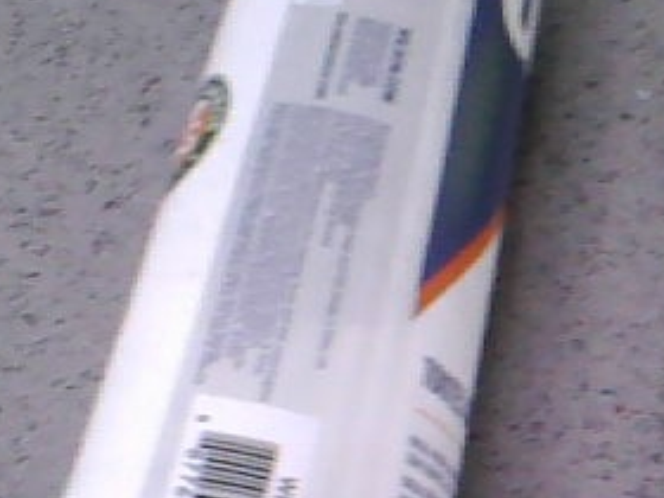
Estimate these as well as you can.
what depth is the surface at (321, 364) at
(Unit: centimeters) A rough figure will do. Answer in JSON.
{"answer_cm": 21}

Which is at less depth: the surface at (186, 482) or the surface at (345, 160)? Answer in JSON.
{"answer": "surface at (186, 482)"}

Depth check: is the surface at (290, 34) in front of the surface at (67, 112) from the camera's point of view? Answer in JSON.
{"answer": true}

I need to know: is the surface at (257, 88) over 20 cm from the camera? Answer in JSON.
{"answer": true}

